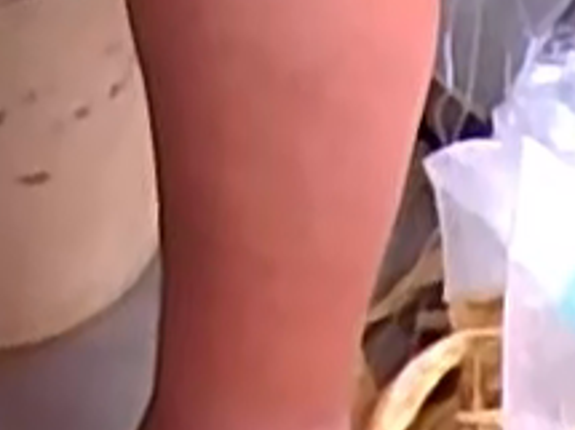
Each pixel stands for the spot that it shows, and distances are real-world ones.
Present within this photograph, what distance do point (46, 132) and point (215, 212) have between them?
0.232 meters

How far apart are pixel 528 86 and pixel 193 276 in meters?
0.334

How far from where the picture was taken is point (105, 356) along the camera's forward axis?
3.185ft

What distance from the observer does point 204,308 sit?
2.462ft

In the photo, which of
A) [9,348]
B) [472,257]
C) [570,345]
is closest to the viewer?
[570,345]

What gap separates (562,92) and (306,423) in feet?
1.131

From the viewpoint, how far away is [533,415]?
0.753 metres

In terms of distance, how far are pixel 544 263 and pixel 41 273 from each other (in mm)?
335

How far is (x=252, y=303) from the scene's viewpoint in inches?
28.62

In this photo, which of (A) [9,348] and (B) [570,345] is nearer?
(B) [570,345]

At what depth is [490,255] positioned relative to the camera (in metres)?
0.869

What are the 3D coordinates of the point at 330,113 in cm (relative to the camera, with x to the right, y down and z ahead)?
(1.6, -3.9, 70.0)

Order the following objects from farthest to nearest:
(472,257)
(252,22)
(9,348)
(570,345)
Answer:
(9,348) → (472,257) → (570,345) → (252,22)

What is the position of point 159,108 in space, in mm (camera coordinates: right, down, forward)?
(-51, -43, 734)

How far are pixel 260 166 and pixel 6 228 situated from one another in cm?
29.9

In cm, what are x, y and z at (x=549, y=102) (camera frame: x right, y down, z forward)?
(14.5, -6.2, 100.3)

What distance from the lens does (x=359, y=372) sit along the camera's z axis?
97.4 cm

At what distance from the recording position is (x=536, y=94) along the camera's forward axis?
1.015m

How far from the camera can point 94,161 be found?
3.182 feet

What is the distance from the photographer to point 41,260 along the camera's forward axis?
0.991m

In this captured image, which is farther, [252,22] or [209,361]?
[209,361]

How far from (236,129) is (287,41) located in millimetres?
42

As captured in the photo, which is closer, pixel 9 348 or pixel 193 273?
pixel 193 273
